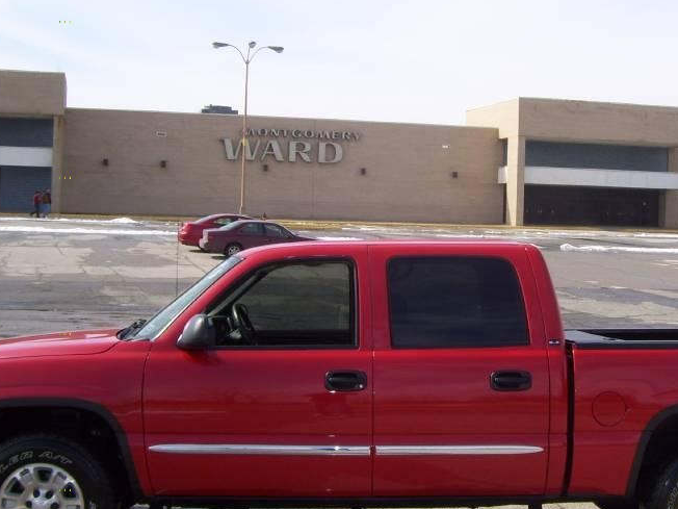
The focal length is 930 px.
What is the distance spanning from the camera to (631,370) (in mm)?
4881

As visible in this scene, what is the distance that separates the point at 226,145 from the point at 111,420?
57073 mm

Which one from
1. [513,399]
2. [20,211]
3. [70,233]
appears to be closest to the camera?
[513,399]

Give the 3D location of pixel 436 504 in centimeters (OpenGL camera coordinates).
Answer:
(52, -132, -496)

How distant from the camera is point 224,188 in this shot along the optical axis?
6146cm

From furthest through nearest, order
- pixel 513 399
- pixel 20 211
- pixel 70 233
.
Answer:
pixel 20 211 → pixel 70 233 → pixel 513 399

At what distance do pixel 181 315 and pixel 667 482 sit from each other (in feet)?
9.04

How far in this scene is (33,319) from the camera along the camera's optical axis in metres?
15.4

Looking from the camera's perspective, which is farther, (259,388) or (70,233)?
(70,233)

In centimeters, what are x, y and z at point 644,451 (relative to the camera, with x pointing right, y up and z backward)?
(164, -105, -494)

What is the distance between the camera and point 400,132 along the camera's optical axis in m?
63.5

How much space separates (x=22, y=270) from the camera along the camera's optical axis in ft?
76.0

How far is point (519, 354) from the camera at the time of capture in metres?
4.88

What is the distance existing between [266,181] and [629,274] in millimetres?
38314

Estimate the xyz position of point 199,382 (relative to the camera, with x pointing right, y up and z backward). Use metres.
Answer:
(-0.72, -0.66, -4.84)

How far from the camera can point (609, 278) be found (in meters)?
25.0

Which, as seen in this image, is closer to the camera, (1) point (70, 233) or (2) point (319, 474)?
(2) point (319, 474)

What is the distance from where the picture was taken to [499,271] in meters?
5.07

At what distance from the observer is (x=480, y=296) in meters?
5.03

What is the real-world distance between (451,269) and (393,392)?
76cm

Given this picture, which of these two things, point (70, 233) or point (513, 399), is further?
point (70, 233)

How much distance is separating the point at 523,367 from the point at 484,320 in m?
0.33

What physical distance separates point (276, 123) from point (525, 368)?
189ft
